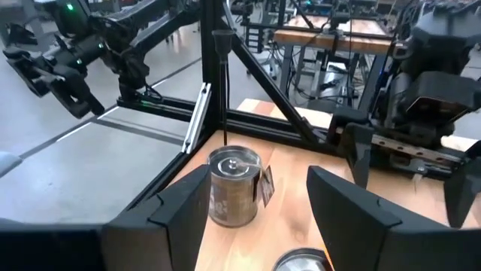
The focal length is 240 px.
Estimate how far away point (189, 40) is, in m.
4.79
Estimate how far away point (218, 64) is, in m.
0.49
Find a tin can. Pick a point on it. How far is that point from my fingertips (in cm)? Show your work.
Where the fingertips would meet: at (263, 175), depth ≈ 10.9 cm
Tin can: at (234, 161), depth ≈ 32.8 cm
Ahead = object depth − fingertip depth = 32.8 − 10.9 = 21.9 cm
Right of the fingertips ≈ -1.7 cm
Down from the fingertips ≈ 1.8 cm
Straight-line distance = √(ahead² + right² + down²) = √(21.9² + (-1.7)² + 1.8²) = 22.0 cm
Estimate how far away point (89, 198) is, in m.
1.44
